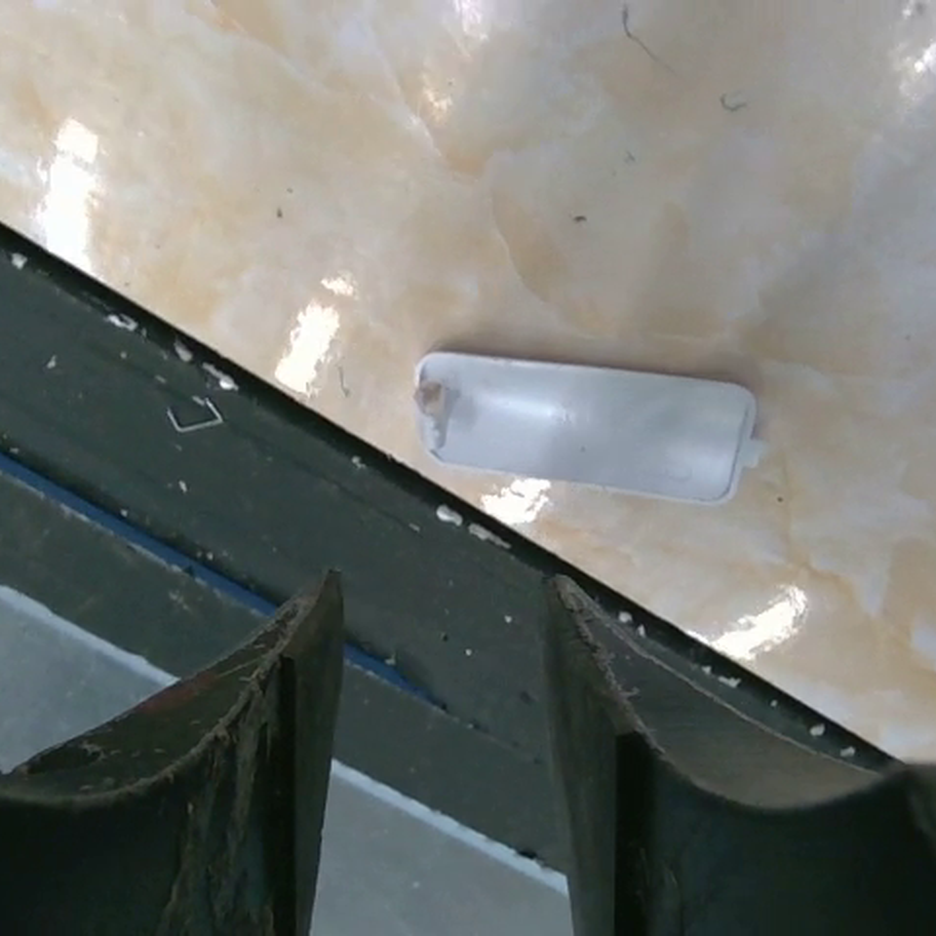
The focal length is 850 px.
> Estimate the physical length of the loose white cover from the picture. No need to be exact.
Roughly 6 centimetres
